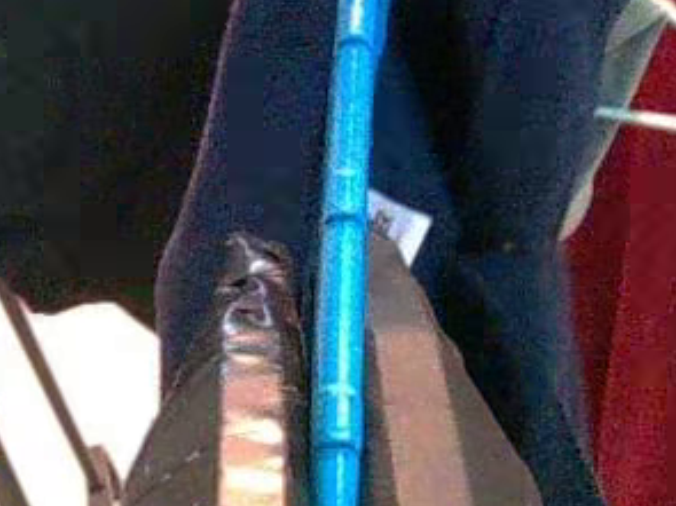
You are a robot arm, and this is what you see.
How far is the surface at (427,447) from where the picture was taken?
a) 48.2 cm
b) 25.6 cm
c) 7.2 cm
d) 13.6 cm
c) 7.2 cm
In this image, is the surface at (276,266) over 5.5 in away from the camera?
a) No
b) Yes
a) No
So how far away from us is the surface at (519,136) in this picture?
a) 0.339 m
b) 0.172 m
b) 0.172 m
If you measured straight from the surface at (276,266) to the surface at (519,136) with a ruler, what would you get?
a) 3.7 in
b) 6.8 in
a) 3.7 in
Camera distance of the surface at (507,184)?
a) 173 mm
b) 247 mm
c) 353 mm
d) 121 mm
a) 173 mm
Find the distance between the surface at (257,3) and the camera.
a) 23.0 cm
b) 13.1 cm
b) 13.1 cm
